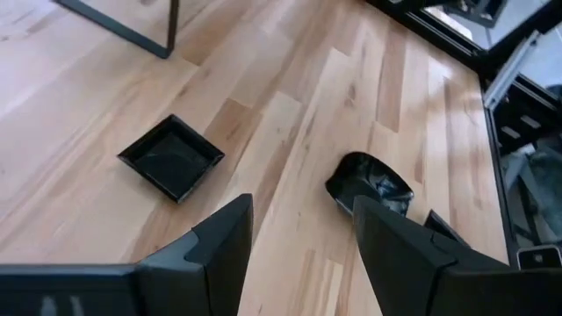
the rounded plate at pixel column 369, row 183 range from camera: 292mm
the square plate at pixel column 171, row 158 lateral offset from the fingertips: left by 108mm
the square plate at pixel column 171, row 158 forward offset from the jaw tips along the tool axis: 137mm
the rounded plate at pixel column 369, row 183 horizontal side vs hand: right
